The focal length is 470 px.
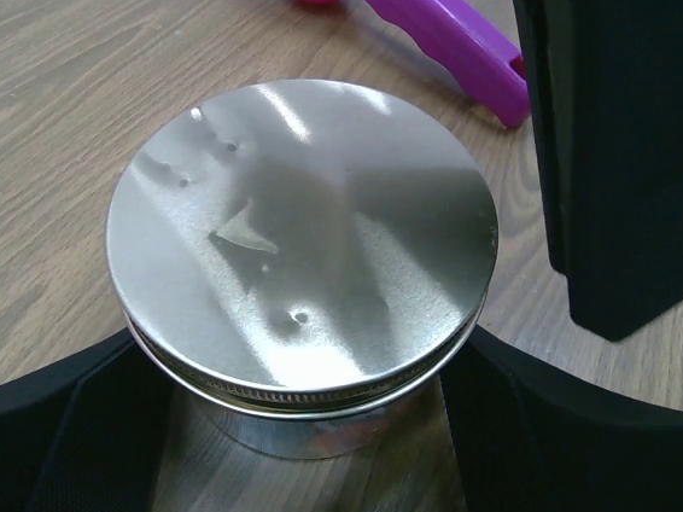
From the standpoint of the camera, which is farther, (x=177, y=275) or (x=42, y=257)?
(x=42, y=257)

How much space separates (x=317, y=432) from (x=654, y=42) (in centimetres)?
9.2

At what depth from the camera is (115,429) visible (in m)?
0.098

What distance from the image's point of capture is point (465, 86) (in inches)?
8.78

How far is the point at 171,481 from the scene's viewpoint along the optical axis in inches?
5.04

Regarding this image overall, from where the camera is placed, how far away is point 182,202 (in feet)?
0.321

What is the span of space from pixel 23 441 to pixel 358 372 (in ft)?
0.172

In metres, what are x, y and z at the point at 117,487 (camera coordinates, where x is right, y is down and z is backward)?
(-0.048, 0.049, -0.099)

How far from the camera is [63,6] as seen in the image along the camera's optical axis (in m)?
0.244

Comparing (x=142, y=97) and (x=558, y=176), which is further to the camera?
(x=142, y=97)

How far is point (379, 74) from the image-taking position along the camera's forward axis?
236 millimetres

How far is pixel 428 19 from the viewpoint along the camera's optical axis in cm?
21.7

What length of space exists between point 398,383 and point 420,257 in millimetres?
24

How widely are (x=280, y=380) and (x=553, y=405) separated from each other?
0.141 ft

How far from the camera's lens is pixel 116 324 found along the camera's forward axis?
0.151 metres

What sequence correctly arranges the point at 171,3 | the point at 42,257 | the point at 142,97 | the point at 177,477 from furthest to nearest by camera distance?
the point at 171,3 > the point at 142,97 > the point at 42,257 > the point at 177,477

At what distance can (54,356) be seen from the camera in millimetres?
143

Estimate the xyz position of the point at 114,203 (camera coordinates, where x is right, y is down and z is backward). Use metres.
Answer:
(-0.048, -0.011, -0.097)

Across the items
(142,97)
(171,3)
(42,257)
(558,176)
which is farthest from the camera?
(171,3)

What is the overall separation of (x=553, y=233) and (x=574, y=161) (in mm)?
39

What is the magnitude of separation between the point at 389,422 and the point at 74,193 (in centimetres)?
14.3

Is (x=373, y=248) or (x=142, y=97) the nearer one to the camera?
(x=373, y=248)

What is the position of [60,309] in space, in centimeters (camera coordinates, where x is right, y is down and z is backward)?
(-9.2, 1.8, -15.2)
